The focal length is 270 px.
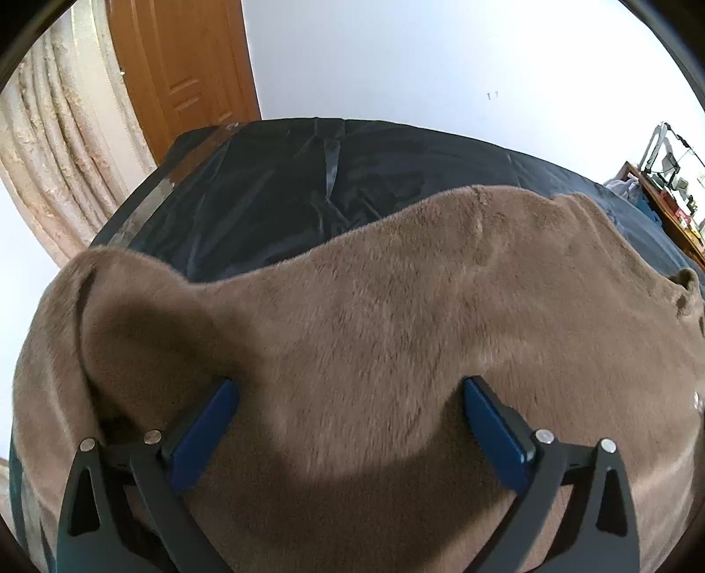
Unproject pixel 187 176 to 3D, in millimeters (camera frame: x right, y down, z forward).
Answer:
(-157, -118, 211)

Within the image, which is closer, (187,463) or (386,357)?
(187,463)

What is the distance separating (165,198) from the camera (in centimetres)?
19.5

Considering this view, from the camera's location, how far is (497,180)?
188 mm

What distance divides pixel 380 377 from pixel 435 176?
0.16m

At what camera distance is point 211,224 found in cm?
16.6

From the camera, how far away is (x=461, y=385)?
97 millimetres

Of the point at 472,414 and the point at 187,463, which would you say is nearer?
the point at 187,463

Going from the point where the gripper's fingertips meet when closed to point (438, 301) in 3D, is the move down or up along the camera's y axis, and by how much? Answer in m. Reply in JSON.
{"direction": "up", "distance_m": 0.033}

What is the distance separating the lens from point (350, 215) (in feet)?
0.53

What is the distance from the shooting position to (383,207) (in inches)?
6.49

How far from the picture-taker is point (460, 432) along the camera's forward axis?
0.09 meters

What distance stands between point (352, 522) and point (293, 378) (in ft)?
0.20

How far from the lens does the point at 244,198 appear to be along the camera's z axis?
0.586 ft

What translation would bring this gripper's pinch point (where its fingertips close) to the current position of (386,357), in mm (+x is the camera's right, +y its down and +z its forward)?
(15, -12, -29)

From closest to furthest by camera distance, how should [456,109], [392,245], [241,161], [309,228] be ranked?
1. [392,245]
2. [309,228]
3. [241,161]
4. [456,109]

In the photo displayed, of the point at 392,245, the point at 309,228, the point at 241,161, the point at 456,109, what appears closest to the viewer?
the point at 392,245

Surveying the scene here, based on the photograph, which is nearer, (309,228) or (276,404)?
(276,404)

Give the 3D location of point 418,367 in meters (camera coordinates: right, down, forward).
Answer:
(0.027, 0.027, 0.099)

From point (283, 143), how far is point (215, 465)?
259 millimetres

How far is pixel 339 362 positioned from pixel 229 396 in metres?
0.05

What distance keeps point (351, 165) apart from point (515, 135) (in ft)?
4.41

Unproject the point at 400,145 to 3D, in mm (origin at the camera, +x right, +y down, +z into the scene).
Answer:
(47, -137, 215)

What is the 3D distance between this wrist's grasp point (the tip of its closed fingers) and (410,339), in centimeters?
4.1

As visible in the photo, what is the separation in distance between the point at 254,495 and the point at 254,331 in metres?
0.07

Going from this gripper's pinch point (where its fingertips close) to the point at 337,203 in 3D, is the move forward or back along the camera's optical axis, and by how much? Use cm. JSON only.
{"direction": "forward", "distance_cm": 3.8}

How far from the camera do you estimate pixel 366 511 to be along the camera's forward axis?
75 millimetres
